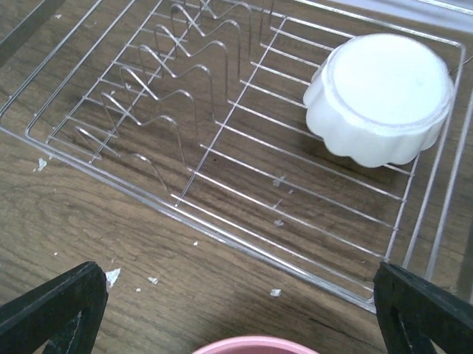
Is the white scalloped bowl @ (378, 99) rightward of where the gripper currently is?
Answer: yes
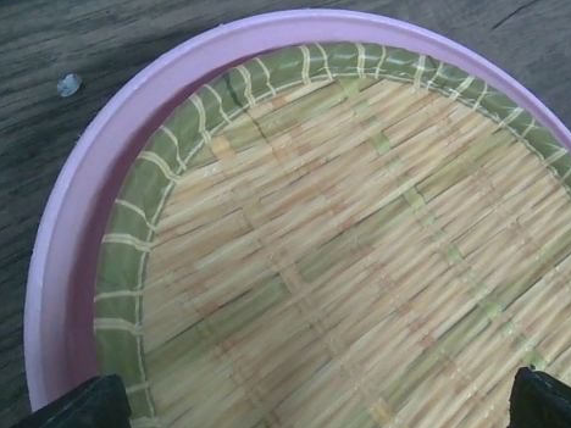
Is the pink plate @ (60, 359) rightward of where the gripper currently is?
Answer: no
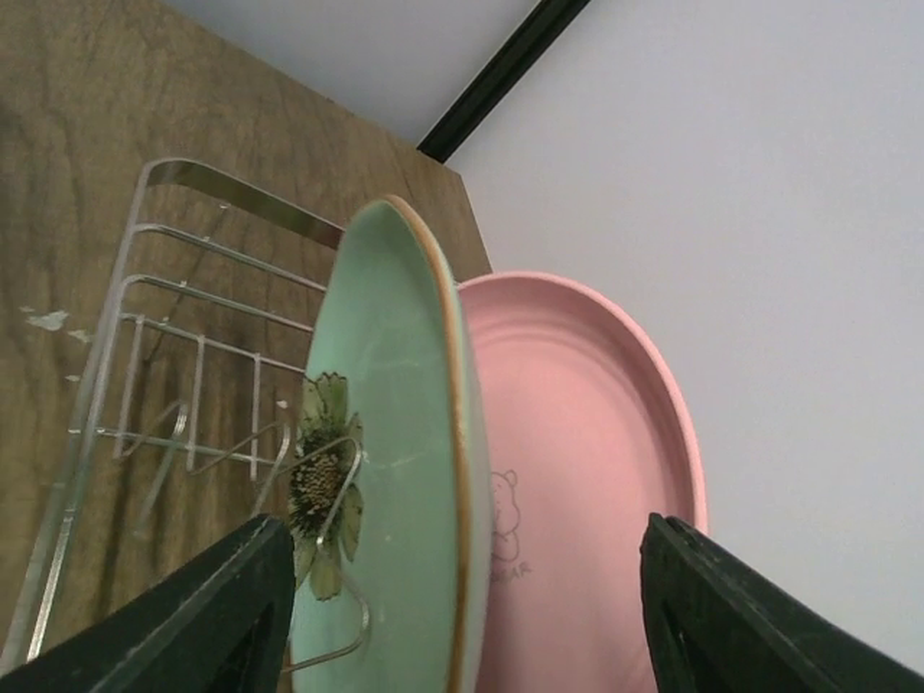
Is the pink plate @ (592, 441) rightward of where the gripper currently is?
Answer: yes
